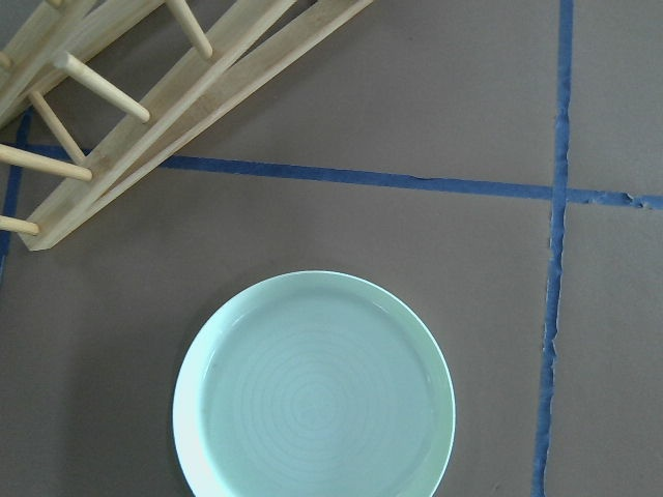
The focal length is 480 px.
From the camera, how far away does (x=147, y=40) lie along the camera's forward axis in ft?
1.21

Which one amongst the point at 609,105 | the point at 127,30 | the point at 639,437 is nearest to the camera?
the point at 639,437

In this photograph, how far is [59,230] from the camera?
342mm

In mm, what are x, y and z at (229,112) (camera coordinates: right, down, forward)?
(-77, -104, 360)

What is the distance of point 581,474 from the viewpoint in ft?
1.06

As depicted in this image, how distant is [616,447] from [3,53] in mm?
499

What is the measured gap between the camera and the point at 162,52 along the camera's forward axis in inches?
14.42

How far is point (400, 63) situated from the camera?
35.8 centimetres

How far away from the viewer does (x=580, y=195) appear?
342mm

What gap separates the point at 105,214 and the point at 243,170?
10.8 cm

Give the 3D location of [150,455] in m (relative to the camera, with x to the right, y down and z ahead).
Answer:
(-0.128, 0.144, 0.339)

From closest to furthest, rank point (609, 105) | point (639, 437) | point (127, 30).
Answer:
point (639, 437) → point (609, 105) → point (127, 30)

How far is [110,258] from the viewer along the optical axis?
1.159ft

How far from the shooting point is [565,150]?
34.6 centimetres

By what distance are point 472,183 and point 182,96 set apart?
0.675 feet

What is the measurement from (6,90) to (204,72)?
6.40 inches

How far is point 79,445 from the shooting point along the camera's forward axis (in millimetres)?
341

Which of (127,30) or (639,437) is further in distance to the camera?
(127,30)

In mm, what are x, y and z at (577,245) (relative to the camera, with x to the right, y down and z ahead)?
(173, -4, 339)

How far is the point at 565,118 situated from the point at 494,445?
0.24 metres

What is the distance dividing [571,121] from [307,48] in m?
0.20

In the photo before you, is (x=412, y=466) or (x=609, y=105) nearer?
(x=412, y=466)

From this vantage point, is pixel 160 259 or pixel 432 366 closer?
pixel 432 366
